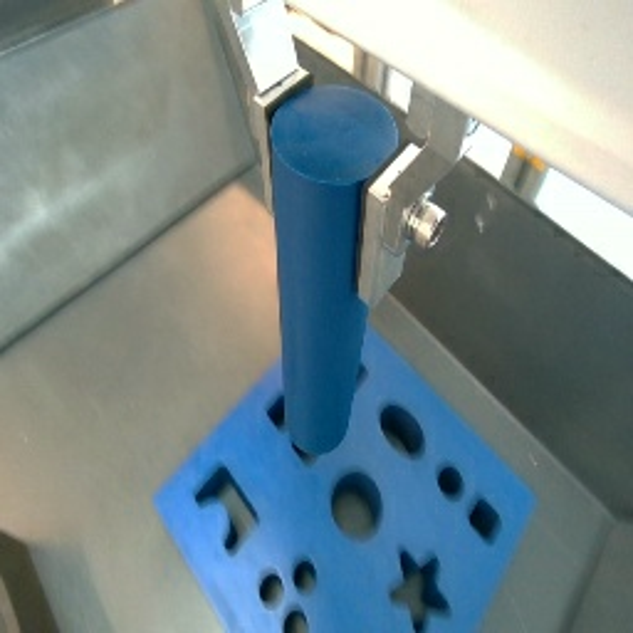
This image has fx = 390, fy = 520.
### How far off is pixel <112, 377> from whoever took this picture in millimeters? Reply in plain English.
The camera is 420 millimetres from pixel <112, 377>.

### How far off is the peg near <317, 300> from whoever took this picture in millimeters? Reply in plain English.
The camera is 139 millimetres from the peg near <317, 300>.

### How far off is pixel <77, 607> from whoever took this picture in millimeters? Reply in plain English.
The camera is 325 millimetres from pixel <77, 607>.

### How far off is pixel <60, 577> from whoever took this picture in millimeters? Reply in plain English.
The camera is 334 millimetres from pixel <60, 577>.

